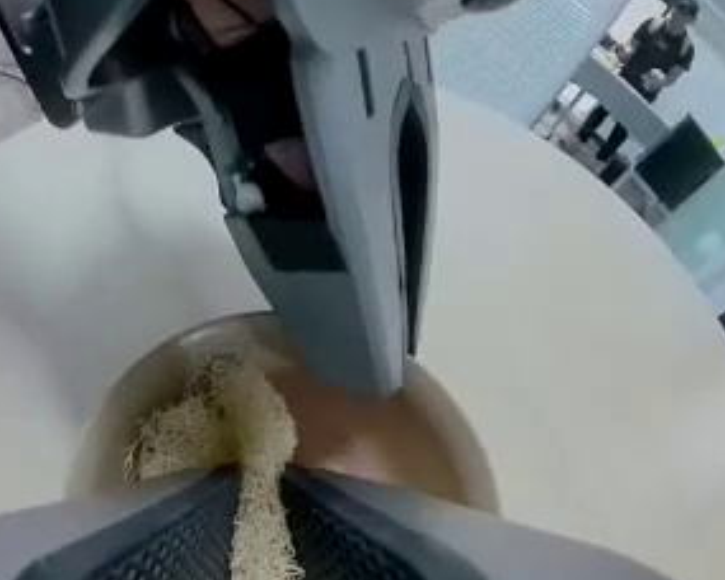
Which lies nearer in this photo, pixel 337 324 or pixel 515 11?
pixel 337 324

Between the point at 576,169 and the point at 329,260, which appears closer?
the point at 329,260

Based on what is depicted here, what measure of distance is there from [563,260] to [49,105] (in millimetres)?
378

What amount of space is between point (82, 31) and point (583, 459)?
31.3 centimetres

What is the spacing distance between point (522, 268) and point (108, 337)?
28.6 cm

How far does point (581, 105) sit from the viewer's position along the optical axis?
112.68 inches

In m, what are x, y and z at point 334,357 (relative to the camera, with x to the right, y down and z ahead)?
(-0.008, 0.021, 0.119)

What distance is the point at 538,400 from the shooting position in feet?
0.759

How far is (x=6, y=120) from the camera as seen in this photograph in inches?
38.11

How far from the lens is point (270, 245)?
0.098 m

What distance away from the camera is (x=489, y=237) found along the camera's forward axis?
1.001 ft

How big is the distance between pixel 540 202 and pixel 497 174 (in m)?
0.055

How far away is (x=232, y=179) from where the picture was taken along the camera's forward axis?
0.307 feet

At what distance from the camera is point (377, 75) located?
0.097 metres

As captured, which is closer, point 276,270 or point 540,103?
point 276,270

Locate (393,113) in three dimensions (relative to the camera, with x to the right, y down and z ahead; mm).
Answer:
(10, -48, 102)

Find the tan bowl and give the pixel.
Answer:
[438, 431]

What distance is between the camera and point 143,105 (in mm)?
94
